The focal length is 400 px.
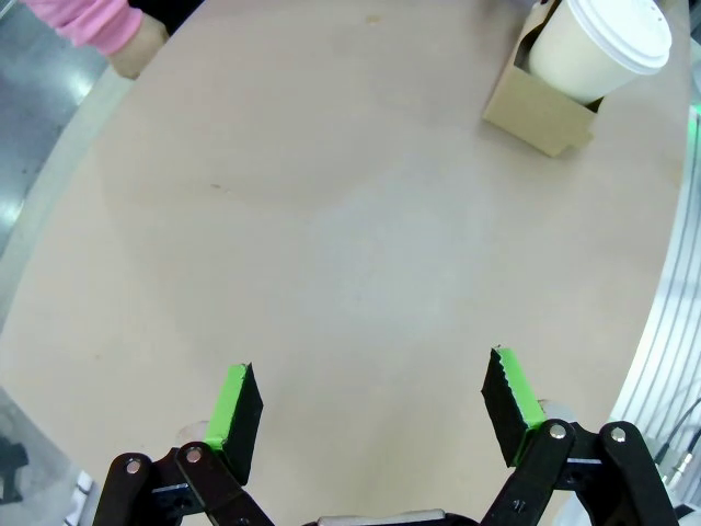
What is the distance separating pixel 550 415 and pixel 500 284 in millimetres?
248

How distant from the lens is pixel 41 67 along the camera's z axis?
1.432 metres

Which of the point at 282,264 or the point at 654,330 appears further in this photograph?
the point at 654,330

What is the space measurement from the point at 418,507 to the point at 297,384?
15.7cm

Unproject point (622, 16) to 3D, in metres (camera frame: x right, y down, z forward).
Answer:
(0.184, -0.170, 0.182)

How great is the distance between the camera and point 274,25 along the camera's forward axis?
0.379m

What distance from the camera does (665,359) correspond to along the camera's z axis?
0.452 meters

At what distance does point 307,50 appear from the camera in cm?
37.2

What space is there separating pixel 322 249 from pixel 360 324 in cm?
7.2

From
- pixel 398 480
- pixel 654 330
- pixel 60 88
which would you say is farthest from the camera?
pixel 60 88

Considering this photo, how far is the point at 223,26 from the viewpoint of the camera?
382 millimetres

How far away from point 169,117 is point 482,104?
32.1 centimetres

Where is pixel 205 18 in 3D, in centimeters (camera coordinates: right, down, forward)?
(-17.2, -29.8, 38.5)

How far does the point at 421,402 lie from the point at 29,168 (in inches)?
76.15

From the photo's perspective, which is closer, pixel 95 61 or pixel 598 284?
pixel 598 284

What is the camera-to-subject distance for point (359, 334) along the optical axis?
12.98 inches

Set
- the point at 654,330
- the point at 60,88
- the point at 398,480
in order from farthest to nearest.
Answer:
the point at 60,88
the point at 654,330
the point at 398,480

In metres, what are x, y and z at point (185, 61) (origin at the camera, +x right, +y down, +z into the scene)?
(-0.184, -0.231, 0.376)

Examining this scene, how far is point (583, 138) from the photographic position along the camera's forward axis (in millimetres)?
298

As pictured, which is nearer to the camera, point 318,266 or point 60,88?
point 318,266

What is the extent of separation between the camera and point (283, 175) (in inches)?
13.85

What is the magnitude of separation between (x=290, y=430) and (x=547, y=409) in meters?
0.262

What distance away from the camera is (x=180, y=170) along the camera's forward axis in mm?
356
